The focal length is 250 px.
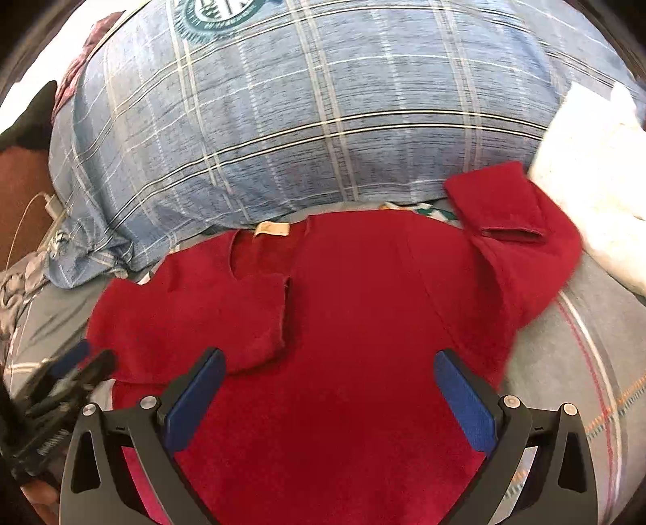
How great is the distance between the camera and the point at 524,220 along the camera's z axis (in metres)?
0.165

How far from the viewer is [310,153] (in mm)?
250

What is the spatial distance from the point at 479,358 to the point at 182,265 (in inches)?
12.91

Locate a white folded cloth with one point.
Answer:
(598, 194)

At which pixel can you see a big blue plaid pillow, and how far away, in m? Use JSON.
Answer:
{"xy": [307, 113], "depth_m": 0.223}

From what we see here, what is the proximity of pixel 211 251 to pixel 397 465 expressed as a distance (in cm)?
29.1

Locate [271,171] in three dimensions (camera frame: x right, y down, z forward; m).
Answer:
(-0.066, -0.122, 0.265)

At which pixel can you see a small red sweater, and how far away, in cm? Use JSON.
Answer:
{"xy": [355, 323], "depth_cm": 17.6}

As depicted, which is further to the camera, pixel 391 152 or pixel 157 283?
pixel 157 283

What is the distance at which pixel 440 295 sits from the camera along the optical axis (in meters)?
0.167

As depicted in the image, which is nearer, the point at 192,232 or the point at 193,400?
the point at 193,400

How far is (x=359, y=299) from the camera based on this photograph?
0.187m

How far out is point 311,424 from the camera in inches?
5.43

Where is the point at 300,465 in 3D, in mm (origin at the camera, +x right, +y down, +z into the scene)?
(-17, 118, 121)

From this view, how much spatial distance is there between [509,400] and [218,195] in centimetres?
33.8

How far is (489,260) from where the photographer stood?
139mm

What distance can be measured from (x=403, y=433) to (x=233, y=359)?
13.1cm

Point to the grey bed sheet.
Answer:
(586, 364)

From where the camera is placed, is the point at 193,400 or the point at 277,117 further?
the point at 277,117

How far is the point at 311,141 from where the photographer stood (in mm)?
241

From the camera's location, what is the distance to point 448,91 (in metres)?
0.187
